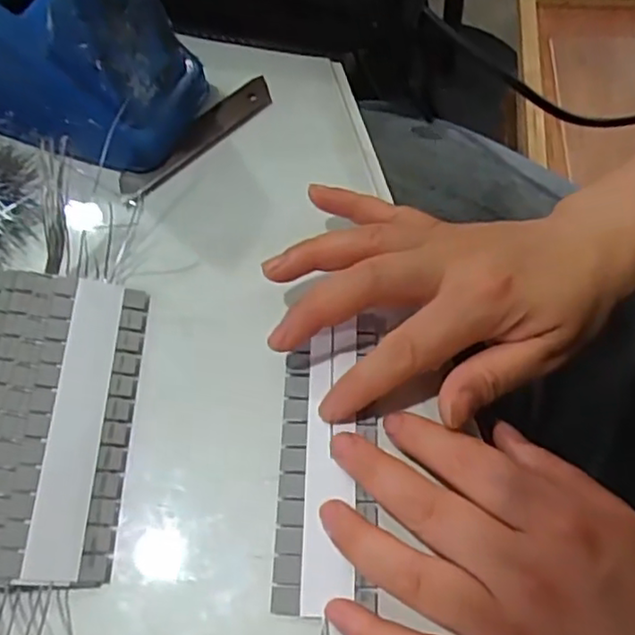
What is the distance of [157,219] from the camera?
13.02 inches

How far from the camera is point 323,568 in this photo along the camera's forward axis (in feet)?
0.83

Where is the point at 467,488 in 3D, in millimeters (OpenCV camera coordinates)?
(54, 61, 237)

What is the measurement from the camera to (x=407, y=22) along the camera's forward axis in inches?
13.67

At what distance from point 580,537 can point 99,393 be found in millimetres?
196

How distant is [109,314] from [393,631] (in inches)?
6.98

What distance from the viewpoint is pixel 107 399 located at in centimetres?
28.4

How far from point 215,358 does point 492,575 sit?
0.480 feet

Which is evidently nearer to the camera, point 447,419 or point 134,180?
point 447,419

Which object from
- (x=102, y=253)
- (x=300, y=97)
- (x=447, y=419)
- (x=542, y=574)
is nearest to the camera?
(x=542, y=574)

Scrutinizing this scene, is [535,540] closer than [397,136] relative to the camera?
Yes

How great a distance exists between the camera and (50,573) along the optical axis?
0.821 feet

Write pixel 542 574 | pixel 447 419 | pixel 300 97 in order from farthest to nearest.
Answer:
pixel 300 97 > pixel 447 419 > pixel 542 574

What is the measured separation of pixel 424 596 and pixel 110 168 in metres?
0.25

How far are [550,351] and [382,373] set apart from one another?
0.225 feet

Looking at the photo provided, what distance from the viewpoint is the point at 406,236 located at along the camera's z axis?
0.944 feet

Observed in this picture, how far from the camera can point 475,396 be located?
256 mm

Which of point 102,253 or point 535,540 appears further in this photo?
point 102,253

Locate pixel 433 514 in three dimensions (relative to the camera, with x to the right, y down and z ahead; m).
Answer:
(0.041, 0.070, 0.237)

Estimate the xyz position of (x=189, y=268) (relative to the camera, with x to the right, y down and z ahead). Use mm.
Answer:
(-62, -24, 320)

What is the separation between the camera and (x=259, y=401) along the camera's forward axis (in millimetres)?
286

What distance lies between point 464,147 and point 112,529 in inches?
11.55

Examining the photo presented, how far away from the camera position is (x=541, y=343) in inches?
10.44
